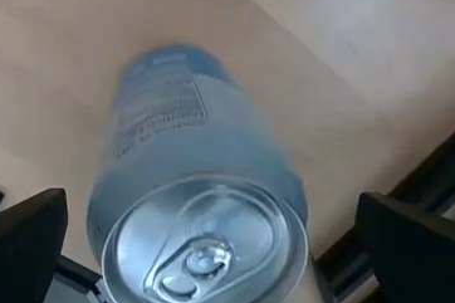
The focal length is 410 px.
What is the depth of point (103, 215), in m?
0.105
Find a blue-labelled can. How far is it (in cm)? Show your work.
Location: (199, 205)
Opposite edges: (91, 192), (304, 192)
Size in the image = 304 - 91 = 213 px
True size ≈ 5.8 cm
Depth = focal length · true size / size in the image = 410 · 5.8 / 213 = 11.2 cm
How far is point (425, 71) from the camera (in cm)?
22.2
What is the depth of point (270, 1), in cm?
20.1
